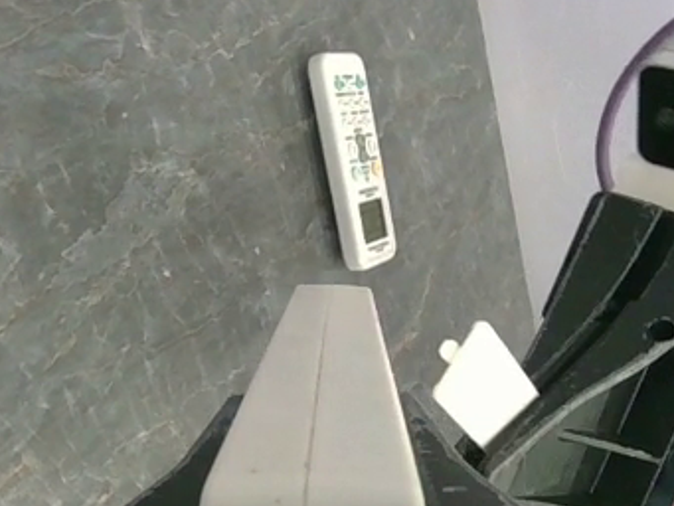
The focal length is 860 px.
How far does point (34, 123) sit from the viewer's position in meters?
0.35

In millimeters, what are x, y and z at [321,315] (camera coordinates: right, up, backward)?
(-3, -12, -159)

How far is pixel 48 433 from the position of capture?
341 millimetres

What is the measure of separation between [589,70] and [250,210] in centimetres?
43.9

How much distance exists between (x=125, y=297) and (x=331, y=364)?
280mm

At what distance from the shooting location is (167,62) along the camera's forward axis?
1.392ft

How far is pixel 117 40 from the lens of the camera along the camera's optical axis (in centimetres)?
39.8

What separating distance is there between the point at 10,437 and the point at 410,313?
33.6 cm

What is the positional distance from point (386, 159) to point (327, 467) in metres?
0.54

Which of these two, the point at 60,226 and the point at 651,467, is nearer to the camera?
the point at 651,467

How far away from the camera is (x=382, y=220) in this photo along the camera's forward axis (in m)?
0.55

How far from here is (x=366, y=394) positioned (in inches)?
4.11

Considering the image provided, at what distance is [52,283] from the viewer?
35.1cm

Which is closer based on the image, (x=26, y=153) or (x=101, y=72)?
(x=26, y=153)

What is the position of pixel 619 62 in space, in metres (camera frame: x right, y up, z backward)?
(0.250, 0.168, -0.766)

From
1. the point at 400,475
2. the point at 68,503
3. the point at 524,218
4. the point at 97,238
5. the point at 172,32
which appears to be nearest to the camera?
the point at 400,475

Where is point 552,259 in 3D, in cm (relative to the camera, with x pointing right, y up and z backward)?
(21.0, -0.8, -83.5)

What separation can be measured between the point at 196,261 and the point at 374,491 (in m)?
0.36

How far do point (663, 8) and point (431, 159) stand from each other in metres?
0.26

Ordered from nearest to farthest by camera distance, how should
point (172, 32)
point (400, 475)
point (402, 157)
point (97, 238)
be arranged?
point (400, 475) < point (97, 238) < point (172, 32) < point (402, 157)

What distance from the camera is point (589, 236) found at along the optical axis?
0.937ft

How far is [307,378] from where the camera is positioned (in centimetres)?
11.2

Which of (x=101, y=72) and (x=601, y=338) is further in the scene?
(x=101, y=72)
